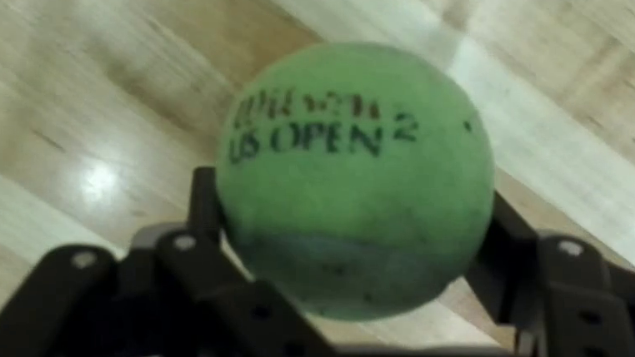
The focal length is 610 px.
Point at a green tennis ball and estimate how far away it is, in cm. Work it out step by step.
Pixel: (357, 171)
Opposite edges: (217, 181), (493, 181)
Size in pixels = 493 − 217 = 276 px
True size ≈ 5.9 cm
Distance = focal length × true size / size in pixels = 610 × 5.9 / 276 = 13.0 cm
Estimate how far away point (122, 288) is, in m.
0.11
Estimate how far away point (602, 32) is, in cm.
19.3
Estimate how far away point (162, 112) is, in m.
0.21
